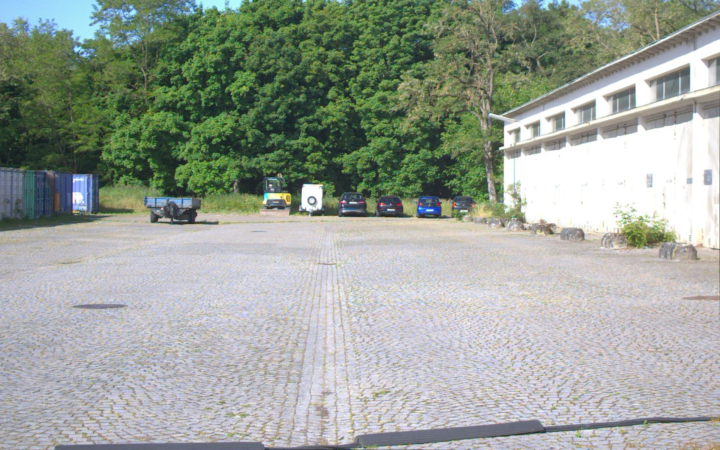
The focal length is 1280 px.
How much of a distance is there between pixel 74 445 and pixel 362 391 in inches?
121

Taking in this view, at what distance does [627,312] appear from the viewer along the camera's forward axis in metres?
15.9

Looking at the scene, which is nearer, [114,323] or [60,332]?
[60,332]

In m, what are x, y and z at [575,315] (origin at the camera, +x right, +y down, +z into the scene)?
(2.64, 1.14, 15.60)

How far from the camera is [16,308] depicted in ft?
53.7

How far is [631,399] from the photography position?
9284 millimetres

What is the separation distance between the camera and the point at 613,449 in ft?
25.4

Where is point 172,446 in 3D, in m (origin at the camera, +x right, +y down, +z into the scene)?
(-1.11, 1.34, 7.70)

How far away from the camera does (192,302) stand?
17.6 meters

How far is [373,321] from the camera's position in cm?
1536

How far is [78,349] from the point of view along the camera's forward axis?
1215 cm

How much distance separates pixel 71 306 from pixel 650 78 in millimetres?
26188

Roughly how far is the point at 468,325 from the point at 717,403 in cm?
572

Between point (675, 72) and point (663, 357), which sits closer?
point (663, 357)

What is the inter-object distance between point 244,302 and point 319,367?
6.47 metres

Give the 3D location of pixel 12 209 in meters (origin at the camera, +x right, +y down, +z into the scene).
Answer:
(-15.42, -0.50, 57.34)

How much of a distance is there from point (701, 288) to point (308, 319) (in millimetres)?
6934

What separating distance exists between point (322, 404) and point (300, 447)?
1673 mm

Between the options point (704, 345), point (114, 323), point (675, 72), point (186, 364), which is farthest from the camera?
point (675, 72)

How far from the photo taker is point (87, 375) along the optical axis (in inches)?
411

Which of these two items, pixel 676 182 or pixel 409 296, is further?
pixel 676 182

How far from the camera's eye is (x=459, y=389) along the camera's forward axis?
10.1m

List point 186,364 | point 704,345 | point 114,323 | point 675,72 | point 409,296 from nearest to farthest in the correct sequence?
point 186,364
point 704,345
point 114,323
point 409,296
point 675,72
